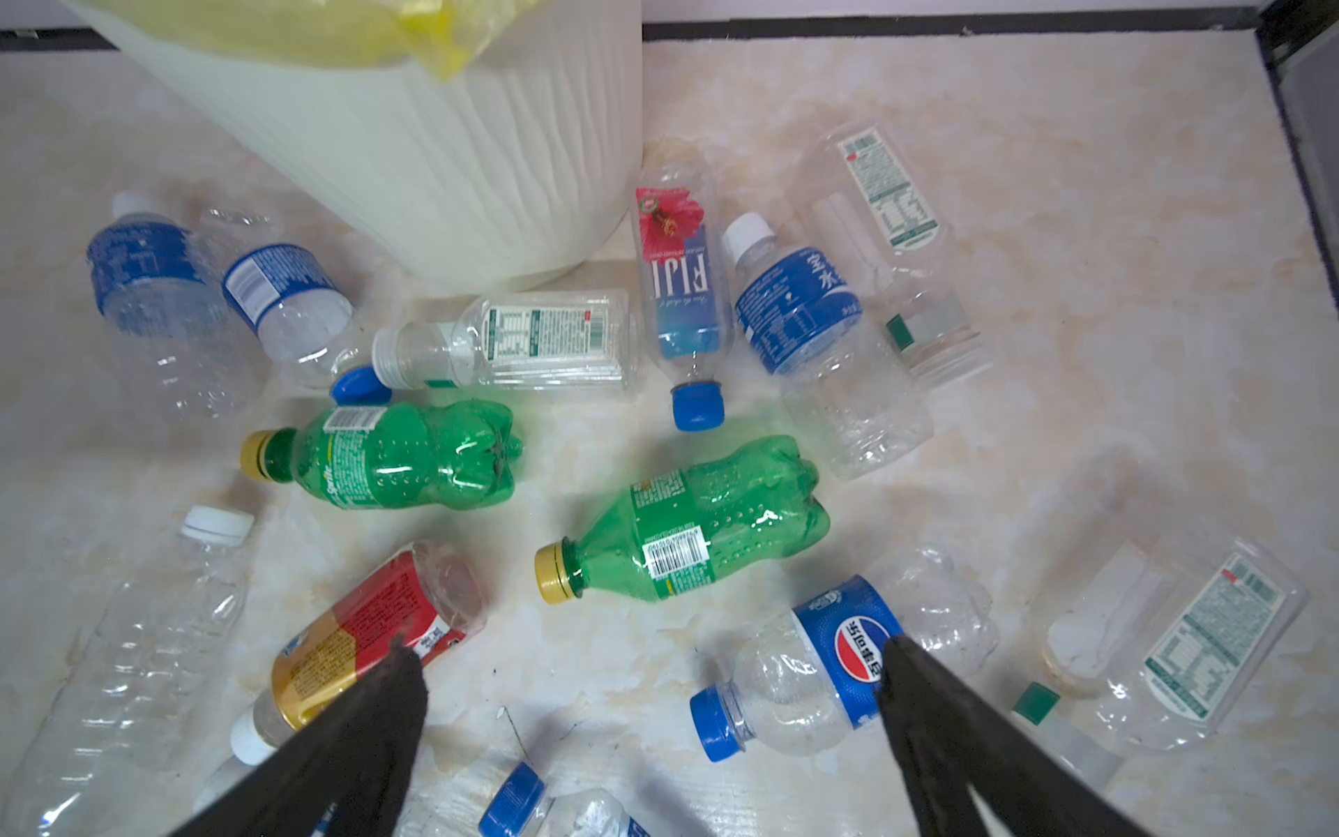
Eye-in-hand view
If the white cap at pixel (211,524) is pushed straight away from the green bottle at pixel (718,515), which way does the white cap at pixel (211,524) slide in the image, left or right? left
If motion from the white cap at pixel (211,524)'s position to the yellow cap at pixel (551,573)'s position continued one more equal step, would it end up to the right or left of the yellow cap at pixel (551,573)? right
